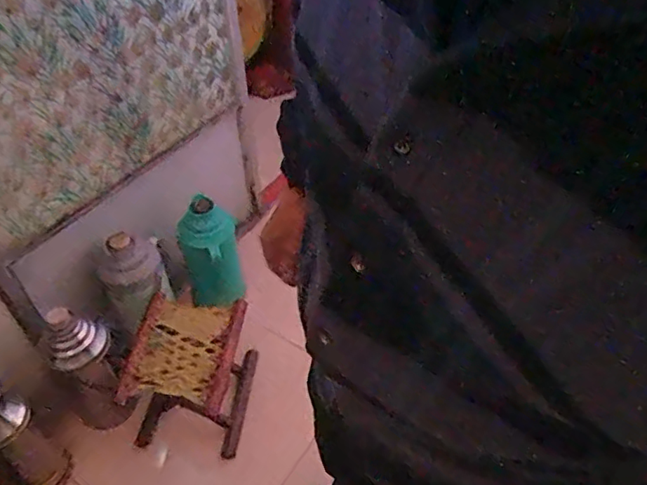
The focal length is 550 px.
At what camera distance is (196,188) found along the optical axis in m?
1.561

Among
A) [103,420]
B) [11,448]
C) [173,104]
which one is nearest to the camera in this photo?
[11,448]

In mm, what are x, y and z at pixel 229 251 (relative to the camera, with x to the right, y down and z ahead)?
(-249, 25, 1468)

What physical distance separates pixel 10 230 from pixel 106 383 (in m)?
0.393

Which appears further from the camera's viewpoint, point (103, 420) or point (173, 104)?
point (173, 104)

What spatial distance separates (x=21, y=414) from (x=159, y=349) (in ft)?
0.969

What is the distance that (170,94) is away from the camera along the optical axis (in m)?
1.367

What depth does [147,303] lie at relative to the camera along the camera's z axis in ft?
4.452

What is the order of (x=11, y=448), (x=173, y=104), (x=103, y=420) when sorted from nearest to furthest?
1. (x=11, y=448)
2. (x=103, y=420)
3. (x=173, y=104)

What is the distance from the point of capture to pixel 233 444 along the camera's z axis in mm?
1366

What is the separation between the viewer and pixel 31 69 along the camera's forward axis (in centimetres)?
103.9

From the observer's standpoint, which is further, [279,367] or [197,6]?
[279,367]

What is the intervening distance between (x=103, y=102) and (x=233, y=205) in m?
0.583

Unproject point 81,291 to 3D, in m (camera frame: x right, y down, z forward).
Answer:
(-0.542, 0.111, 1.241)

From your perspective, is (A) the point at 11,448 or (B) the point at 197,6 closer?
(A) the point at 11,448

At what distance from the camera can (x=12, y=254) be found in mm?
1169

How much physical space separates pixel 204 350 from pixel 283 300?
15.41 inches

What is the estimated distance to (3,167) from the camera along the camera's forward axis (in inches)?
42.19

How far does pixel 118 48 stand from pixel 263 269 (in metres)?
0.691

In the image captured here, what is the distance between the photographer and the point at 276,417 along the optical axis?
1.415m

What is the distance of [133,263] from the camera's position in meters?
1.355

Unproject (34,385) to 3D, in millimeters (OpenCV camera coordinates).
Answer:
(-611, 303, 1169)

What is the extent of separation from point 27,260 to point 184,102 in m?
0.552
